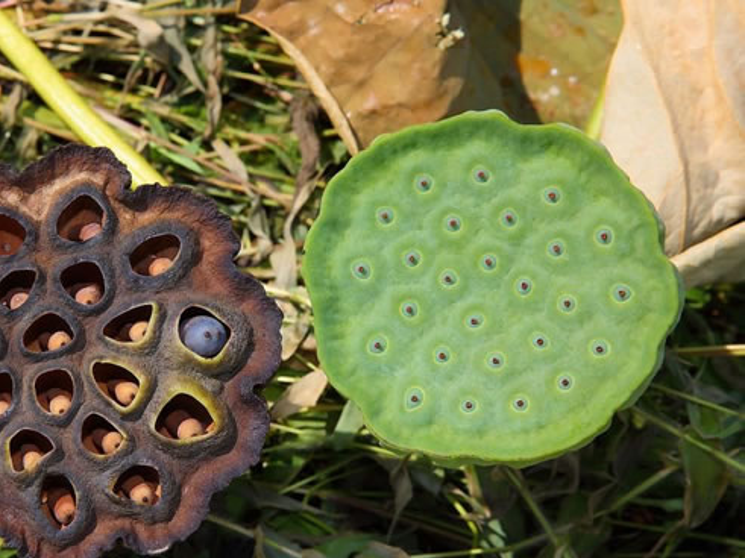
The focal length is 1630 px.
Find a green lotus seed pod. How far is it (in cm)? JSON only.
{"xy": [489, 290], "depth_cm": 42.8}
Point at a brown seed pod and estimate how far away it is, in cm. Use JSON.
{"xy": [64, 361], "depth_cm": 42.3}
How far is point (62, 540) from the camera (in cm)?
42.1
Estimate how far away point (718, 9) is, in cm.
47.0
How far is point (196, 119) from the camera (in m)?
0.56
